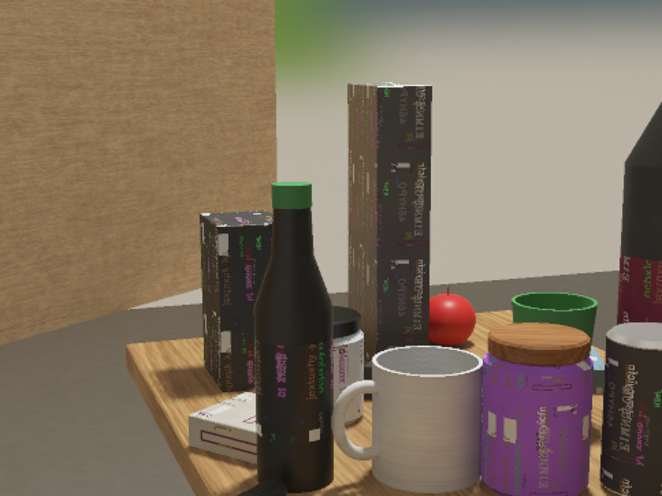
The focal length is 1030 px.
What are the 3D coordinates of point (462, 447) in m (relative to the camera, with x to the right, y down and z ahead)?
(0.099, 0.150, 0.776)

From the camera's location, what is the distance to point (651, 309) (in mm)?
868

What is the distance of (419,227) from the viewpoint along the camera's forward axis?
1060 millimetres

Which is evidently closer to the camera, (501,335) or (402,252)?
(501,335)

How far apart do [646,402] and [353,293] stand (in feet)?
1.736

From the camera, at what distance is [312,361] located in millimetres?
759

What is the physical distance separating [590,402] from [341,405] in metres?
0.182

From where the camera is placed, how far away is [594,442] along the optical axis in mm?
880

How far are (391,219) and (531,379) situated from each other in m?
0.352

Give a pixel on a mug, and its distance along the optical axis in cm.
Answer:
(420, 418), 76.5 cm

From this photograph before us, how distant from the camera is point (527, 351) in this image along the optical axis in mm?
736

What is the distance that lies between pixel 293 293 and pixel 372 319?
0.352 metres

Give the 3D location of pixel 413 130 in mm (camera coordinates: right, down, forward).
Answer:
(83, -118, 1042)

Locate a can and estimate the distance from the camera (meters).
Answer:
(650, 411), 0.740 meters

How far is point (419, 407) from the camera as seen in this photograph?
0.764 m

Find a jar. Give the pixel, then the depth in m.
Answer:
(536, 411), 0.738 m

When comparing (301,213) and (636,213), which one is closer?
(301,213)

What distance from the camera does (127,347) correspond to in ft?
3.891

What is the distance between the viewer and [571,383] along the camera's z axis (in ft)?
2.419

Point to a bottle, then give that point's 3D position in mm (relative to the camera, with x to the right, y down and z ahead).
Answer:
[294, 353], at (-27, 77, 755)
